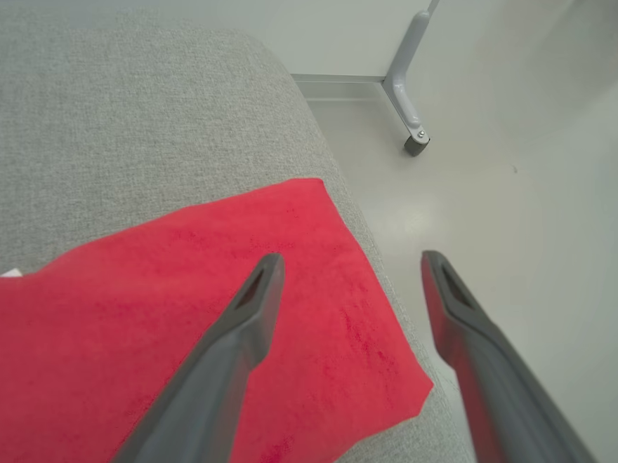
Question: Estimate how far from the lens point [583, 212] is.
Answer: ~94.0 cm

Question: Estimate how far from the lens point [31, 184] is.
Answer: ~18.7 cm

Question: Estimate how far from the lens point [548, 87] is.
Answer: ~125.0 cm

Question: Estimate how far from the lens point [338, 91] is.
Answer: ~92.4 cm

Question: Estimate how far from the lens point [479, 266] is.
Answer: ~76.4 cm

Question: Estimate how far from the lens point [62, 75] is.
Answer: ~23.2 cm

